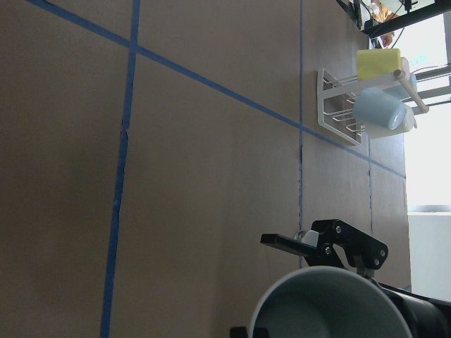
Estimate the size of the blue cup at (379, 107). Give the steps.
Physical size ≈ 10.5 cm
Opposite edges: (357, 98), (404, 117)
Size in the image = √((404 - 357)² + (117 - 98)²) = 51 px
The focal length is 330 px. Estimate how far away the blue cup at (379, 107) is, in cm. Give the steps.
Distance from the camera = focal length × physical size / size in the image = 330 × 10.5 / 51 = 67.9 cm
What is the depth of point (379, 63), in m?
0.68
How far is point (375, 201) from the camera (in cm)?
97.4
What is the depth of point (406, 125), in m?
0.69
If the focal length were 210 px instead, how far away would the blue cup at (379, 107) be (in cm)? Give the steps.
Distance from the camera = focal length × physical size / size in the image = 210 × 10.5 / 51 = 43.2 cm
